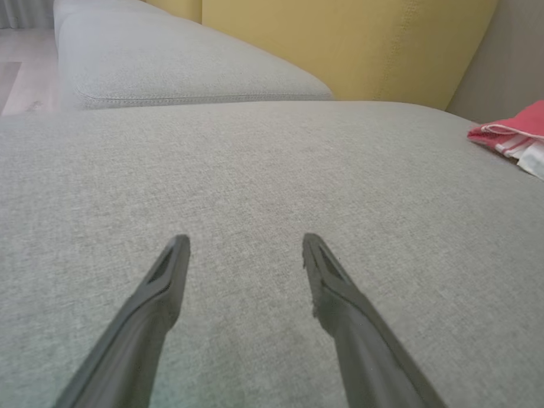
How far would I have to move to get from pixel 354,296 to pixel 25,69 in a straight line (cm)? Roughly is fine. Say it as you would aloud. Two hundred fourteen centimetres
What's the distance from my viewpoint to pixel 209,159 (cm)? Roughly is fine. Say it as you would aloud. Twenty-one centimetres
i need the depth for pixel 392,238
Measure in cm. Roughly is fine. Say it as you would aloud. Eighteen centimetres
